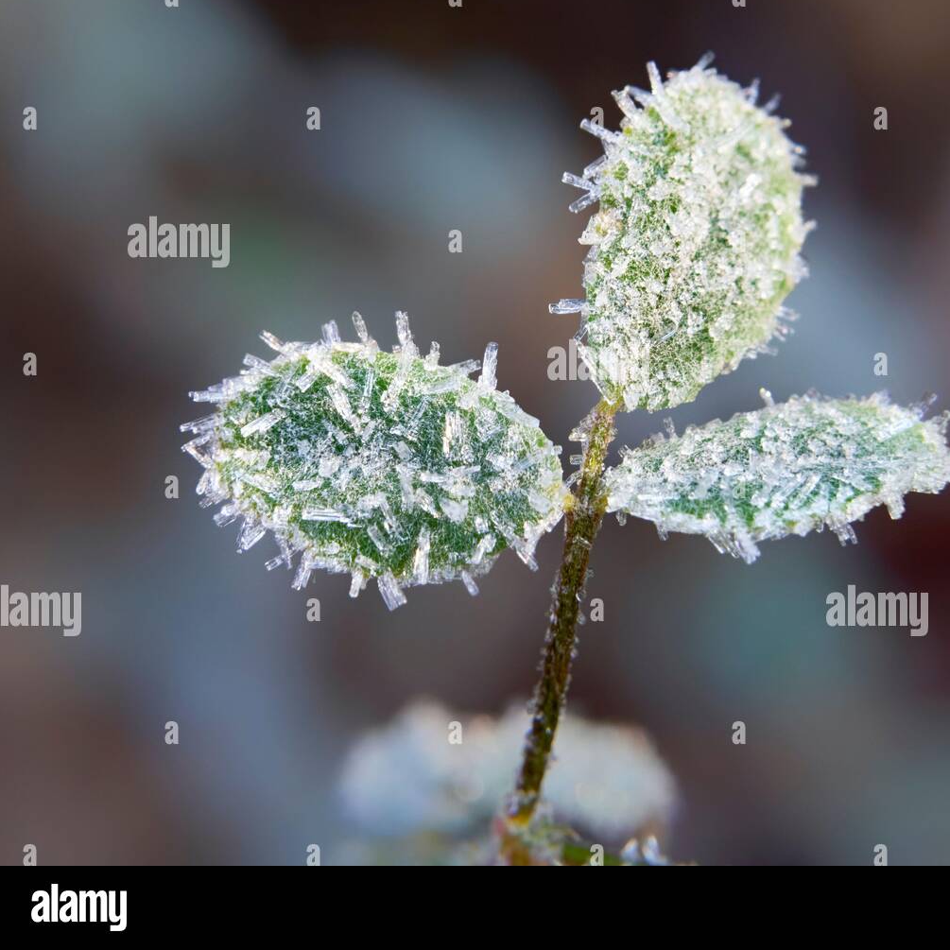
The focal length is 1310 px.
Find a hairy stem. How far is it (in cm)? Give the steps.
Pixel: (565, 611)
Edges: (521, 825), (606, 401)
Size in pixels = √((606 - 521)² + (825 - 401)²) = 432 px
Real size ≈ 1.4 cm
Distance from the camera = focal length · real size / size in pixels = 1310 · 1.4 / 432 = 4.2 cm
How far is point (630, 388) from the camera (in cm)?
4.1
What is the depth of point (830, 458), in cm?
4.0
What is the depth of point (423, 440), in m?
0.040
